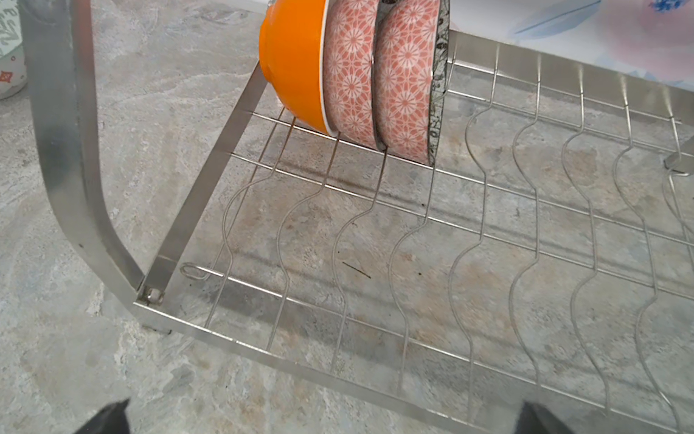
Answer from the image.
what is distance of the point at (39, 388) to the camera
(Unit: millimetres) Roughly is fine. Reply in plain English.
From the viewpoint of this photo, the point at (39, 388) is 245 millimetres away.

Which object lies further away from the lens, the orange bowl at (298, 36) or the point at (30, 238)? Reply in plain English.
Of the two, the orange bowl at (298, 36) and the point at (30, 238), the farther is the point at (30, 238).

Estimate the true distance between the point at (39, 388) and the orange bowl at (298, 36). (Unit: millimetres) Roughly is fine. Reply in plain English.
The direct distance between the point at (39, 388) and the orange bowl at (298, 36) works out to 258 millimetres.

What's the depth of the point at (170, 369) in this frame? (Unit: millimetres) Roughly is fine. Reply in plain English.
The photo places the point at (170, 369) at a depth of 261 millimetres.

Straight-line distance, the point at (138, 123) to the point at (170, 369)? (Unit: millimetres) Roughly is fine. Reply in plain English.
The estimated distance from the point at (170, 369) to the point at (138, 123) is 204 millimetres.

What's the depth of the point at (349, 238) in this frame? (Unit: millimetres) Roughly is fine. Reply in plain English.
The photo places the point at (349, 238) at a depth of 320 millimetres.

Identify the one closer to the camera: the point at (348, 36) or the point at (23, 149). Reply in plain English.
In the comparison between the point at (348, 36) and the point at (23, 149), the closer to the camera is the point at (348, 36).

Could you estimate how far the point at (138, 123) is from the camera? (Unit: millimetres) Roughly is fine. Reply in plain English.
The camera's distance to the point at (138, 123) comes out to 350 millimetres.

